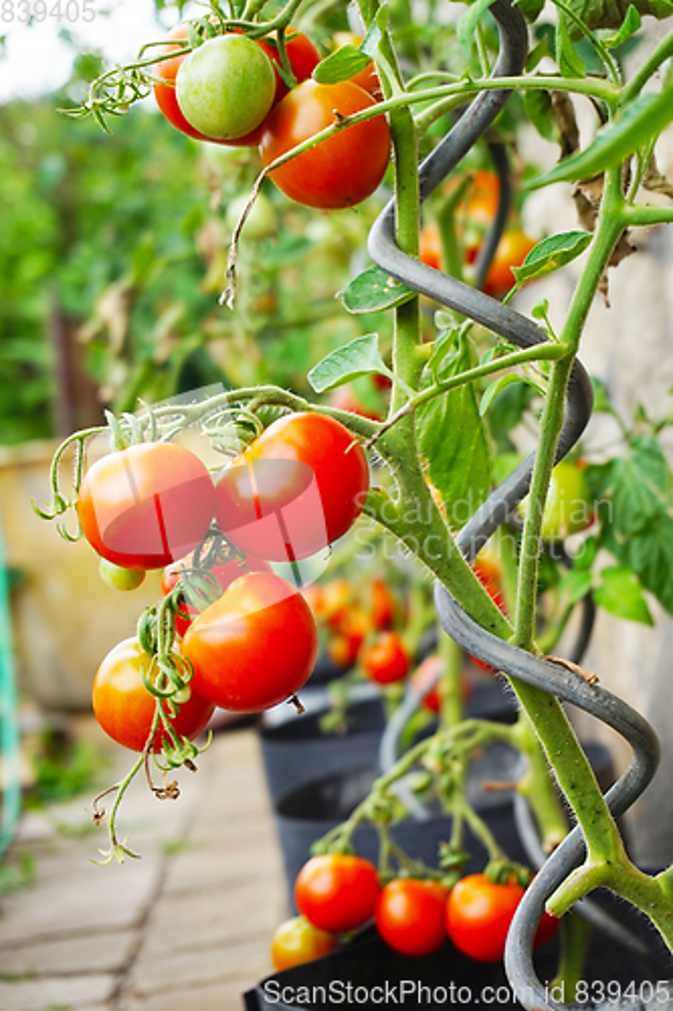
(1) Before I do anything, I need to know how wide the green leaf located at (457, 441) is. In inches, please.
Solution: Something like 1.3 in.
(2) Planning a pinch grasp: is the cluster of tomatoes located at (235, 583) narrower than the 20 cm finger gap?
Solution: yes
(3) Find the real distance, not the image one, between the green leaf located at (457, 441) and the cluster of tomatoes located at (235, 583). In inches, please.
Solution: I'd say 5.4 in.
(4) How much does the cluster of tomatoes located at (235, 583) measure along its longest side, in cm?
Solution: Maybe 15.6 cm.
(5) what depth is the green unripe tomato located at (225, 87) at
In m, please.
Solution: Estimated at 0.537 m.
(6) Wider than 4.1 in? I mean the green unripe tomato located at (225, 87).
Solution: no
